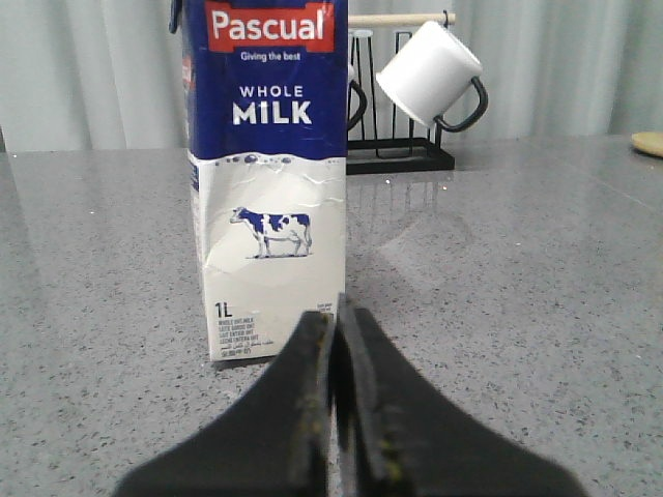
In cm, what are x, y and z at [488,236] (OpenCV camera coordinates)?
(13.2, 0.9, 43.0)

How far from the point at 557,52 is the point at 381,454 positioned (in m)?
0.84

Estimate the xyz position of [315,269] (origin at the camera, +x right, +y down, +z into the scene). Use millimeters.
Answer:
(-9, 23, 263)

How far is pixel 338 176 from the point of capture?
0.817 feet

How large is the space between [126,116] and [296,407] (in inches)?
29.32

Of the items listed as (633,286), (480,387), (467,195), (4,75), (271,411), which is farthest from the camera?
(4,75)

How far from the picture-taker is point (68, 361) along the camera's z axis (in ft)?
0.93

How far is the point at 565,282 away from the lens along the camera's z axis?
35.4 cm

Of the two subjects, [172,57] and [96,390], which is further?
[172,57]

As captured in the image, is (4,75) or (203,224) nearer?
(203,224)

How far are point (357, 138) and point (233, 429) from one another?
68.5cm

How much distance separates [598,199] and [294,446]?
20.63 inches

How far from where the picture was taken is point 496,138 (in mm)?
798

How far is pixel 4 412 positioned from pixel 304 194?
0.18 metres

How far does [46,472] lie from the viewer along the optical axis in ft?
0.70

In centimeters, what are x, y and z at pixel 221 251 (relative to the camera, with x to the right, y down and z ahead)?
(-5.5, 1.3, 25.1)

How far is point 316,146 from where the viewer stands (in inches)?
9.52

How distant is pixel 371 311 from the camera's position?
326 mm

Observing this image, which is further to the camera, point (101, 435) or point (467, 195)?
point (467, 195)

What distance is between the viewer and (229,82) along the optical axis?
0.23 m

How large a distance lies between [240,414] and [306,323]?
3.9 cm

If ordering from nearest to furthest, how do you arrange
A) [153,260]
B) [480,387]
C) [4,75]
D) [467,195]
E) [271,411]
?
[271,411], [480,387], [153,260], [467,195], [4,75]

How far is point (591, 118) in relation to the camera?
79.1cm
